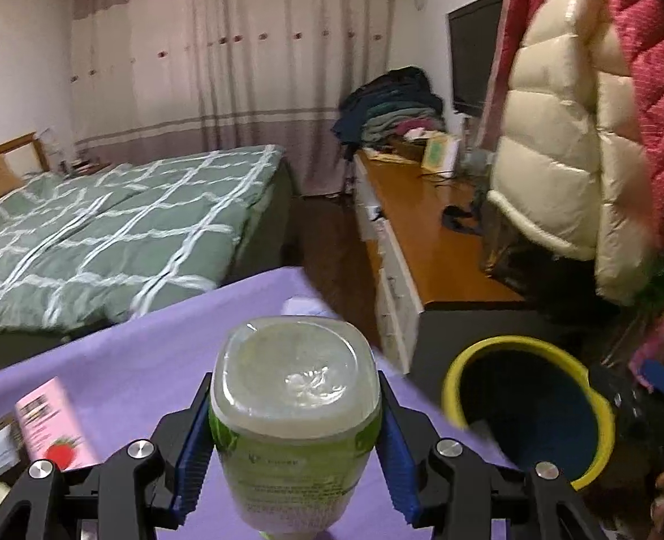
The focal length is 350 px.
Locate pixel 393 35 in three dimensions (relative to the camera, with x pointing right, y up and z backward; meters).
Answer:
(0.587, 2.009, -2.477)

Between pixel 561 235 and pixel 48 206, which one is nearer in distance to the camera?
pixel 561 235

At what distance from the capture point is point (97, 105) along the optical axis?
96.26 inches

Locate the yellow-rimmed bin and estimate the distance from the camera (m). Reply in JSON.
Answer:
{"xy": [527, 411], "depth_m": 0.434}

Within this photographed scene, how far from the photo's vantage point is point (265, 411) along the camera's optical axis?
0.251ft

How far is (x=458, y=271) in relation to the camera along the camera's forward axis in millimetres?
824

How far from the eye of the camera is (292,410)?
0.078 m

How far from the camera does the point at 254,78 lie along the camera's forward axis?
254.7 cm

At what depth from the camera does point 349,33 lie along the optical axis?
2.427 meters

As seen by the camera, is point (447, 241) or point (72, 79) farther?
point (72, 79)

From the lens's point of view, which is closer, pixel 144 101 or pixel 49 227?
pixel 49 227

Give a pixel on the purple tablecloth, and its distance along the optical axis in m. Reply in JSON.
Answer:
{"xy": [156, 371], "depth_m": 0.292}

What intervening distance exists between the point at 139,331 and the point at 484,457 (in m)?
0.347

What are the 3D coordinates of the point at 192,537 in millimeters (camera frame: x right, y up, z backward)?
(-88, -178, -168)

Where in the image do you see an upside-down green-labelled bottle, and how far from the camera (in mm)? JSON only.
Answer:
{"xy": [293, 423], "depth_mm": 76}

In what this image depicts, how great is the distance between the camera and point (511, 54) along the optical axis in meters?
0.537

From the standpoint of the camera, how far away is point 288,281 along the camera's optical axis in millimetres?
408

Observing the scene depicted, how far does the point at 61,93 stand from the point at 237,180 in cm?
253.8

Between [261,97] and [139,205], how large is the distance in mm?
1806

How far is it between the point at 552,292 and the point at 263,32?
2.855 m
